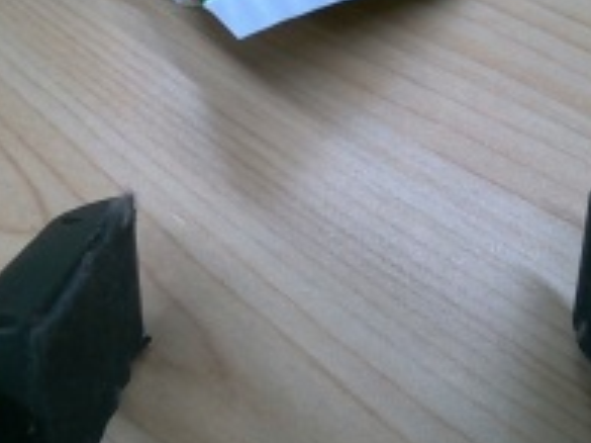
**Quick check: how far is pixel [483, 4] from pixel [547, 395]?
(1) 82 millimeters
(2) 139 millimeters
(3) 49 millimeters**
1

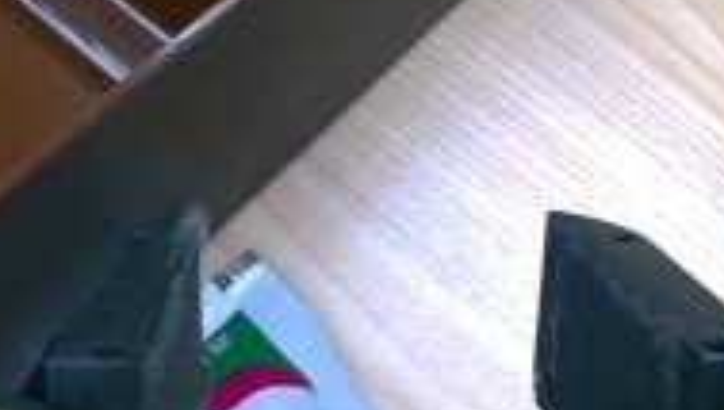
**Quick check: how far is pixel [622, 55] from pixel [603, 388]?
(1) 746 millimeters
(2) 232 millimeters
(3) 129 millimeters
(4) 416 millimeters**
3

